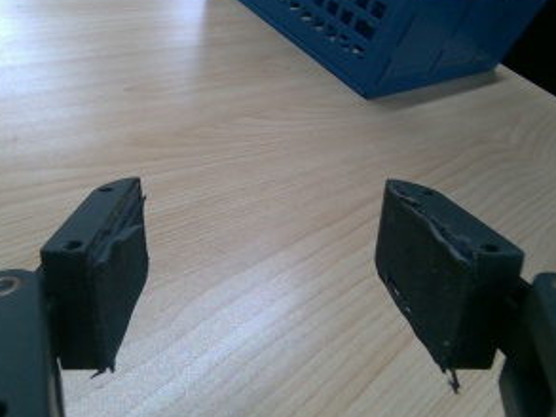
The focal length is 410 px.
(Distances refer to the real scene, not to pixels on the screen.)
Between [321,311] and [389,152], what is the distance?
0.16 meters

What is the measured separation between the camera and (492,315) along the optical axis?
78mm

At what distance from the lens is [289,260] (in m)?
0.22

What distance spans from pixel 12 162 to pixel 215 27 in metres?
0.24

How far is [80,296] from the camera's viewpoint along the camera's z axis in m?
0.07

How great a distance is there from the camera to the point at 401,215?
0.321 feet

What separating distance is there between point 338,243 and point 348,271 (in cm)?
1.9

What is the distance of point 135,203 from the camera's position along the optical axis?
0.317ft

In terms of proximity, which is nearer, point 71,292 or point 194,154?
point 71,292

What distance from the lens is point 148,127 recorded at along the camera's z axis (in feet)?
0.84

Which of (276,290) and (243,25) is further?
(243,25)

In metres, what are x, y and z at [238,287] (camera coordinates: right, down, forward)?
(-0.020, 0.038, 0.197)

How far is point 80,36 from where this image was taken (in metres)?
0.30

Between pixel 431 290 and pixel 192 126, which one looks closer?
pixel 431 290

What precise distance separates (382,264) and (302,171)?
16.9 cm

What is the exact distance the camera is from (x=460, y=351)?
8.1 centimetres

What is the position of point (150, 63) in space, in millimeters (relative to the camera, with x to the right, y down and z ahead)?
(-98, -112, 309)
